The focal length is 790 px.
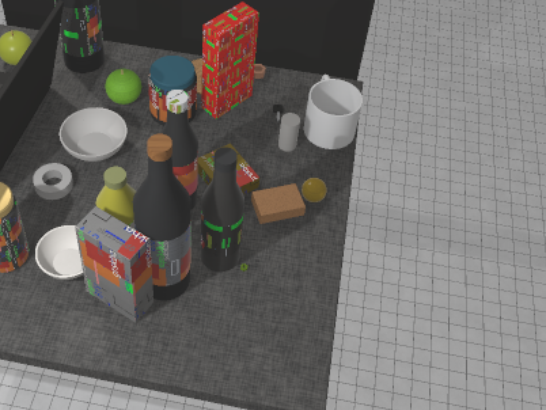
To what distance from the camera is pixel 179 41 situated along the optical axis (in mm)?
1882

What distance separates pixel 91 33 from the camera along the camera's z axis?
136.3cm

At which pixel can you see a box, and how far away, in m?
[228, 59], 1.292 m

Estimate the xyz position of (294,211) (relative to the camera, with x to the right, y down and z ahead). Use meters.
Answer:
(0.033, 0.009, 1.251)

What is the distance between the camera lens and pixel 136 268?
40.54 inches

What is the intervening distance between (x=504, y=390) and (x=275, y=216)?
1.157 metres

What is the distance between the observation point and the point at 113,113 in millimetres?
1319

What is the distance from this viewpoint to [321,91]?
1.364 metres

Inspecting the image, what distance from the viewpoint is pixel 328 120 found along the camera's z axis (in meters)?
1.307

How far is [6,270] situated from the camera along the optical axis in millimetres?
1147

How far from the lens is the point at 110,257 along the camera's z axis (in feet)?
3.361

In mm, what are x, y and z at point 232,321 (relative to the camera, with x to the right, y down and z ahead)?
(-58, 166, 1142)

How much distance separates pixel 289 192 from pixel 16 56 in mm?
561
